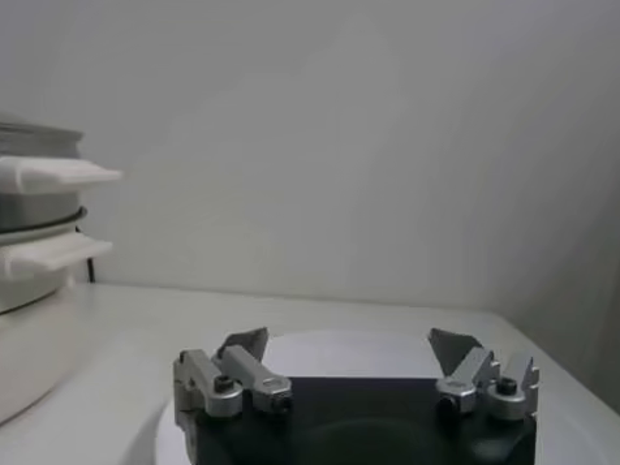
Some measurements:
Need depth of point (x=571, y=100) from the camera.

Roughly 602 mm.

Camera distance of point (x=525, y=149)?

Its depth is about 617 mm.

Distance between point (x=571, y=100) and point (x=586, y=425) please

452 mm

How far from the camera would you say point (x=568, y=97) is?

Approximately 601 mm.

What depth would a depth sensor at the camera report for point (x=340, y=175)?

I'd estimate 628 mm.

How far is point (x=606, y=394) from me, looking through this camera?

688 mm, roughly.

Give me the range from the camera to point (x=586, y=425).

Estimated at 375 mm.

